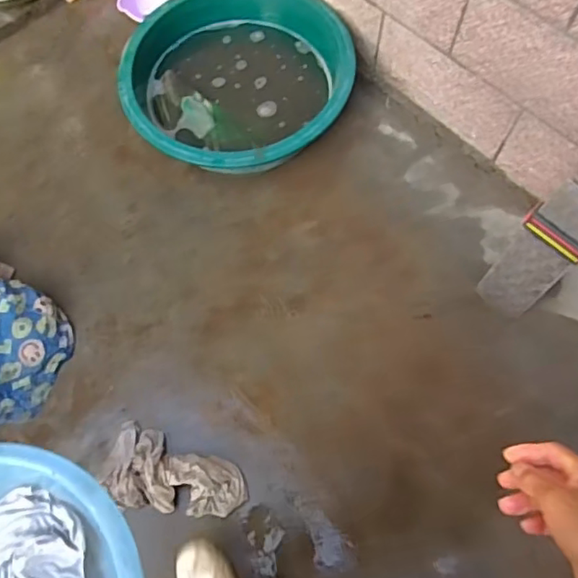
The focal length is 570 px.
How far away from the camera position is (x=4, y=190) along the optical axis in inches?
61.67

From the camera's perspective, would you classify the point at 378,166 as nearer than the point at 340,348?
No

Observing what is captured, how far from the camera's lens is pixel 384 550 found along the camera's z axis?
1249 mm

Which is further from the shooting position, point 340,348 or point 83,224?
point 83,224

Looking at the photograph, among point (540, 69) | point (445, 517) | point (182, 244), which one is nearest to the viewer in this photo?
point (540, 69)

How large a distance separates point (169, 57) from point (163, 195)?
1.301 feet

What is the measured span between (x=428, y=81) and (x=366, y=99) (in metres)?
0.207

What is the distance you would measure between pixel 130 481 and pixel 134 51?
40.21 inches

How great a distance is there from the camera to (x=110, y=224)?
4.786 ft

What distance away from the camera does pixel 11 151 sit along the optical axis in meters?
1.608

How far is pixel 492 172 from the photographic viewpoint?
1.437 metres

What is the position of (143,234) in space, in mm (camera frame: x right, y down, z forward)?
(-364, -136, 1401)

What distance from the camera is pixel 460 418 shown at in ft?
4.226

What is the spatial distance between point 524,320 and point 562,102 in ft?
1.623

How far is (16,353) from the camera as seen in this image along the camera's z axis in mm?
1280

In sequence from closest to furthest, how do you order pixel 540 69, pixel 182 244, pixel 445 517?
1. pixel 540 69
2. pixel 445 517
3. pixel 182 244

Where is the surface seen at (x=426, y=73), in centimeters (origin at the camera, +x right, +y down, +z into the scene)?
(33.5, -53.0, 137.9)

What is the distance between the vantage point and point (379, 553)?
49.01 inches

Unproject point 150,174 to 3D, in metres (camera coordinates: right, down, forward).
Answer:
(-0.377, -0.313, 1.521)

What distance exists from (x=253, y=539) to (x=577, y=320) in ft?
2.832

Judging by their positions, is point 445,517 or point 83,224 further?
point 83,224

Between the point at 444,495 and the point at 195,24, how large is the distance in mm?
1281

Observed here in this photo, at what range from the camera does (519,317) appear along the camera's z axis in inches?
52.95
